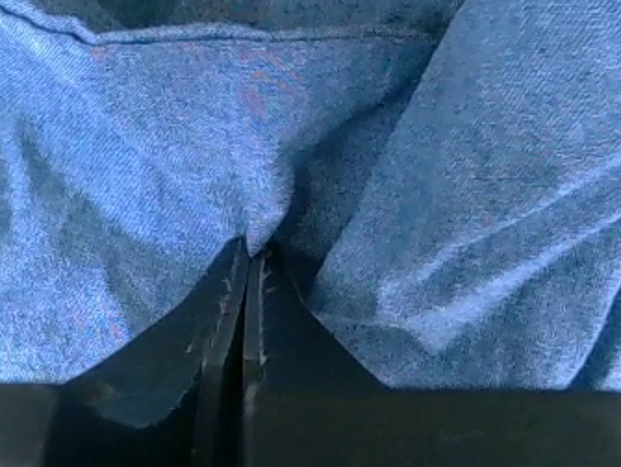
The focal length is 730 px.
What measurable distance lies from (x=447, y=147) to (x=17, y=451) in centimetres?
9.5

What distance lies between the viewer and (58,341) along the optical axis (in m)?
0.145

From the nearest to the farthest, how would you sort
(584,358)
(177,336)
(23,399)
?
(23,399) < (177,336) < (584,358)

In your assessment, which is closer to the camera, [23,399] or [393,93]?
[23,399]

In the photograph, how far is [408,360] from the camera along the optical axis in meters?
0.140

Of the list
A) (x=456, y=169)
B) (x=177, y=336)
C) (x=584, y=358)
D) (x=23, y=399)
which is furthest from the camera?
(x=584, y=358)

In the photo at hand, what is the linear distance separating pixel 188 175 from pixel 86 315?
36 millimetres

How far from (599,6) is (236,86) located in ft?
0.197

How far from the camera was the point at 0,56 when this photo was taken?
0.437ft

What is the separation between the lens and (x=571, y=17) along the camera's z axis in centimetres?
10.5

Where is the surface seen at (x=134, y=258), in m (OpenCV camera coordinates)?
(-0.035, 0.005, 0.143)

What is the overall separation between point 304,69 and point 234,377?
0.061m

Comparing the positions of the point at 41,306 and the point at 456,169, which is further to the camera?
the point at 41,306

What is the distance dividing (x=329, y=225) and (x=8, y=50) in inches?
2.72

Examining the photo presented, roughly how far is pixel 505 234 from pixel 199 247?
57 mm

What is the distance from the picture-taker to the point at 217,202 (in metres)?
0.136

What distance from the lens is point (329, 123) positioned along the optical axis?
13.1 centimetres

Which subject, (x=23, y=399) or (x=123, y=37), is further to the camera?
(x=123, y=37)

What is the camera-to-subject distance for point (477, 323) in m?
0.140

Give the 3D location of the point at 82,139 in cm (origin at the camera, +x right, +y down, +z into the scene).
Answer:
(-4.5, -1.8, 14.0)

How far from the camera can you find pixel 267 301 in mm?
110

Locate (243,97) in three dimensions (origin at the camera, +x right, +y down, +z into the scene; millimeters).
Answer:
(-12, -24, 128)

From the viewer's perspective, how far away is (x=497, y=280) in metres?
0.129
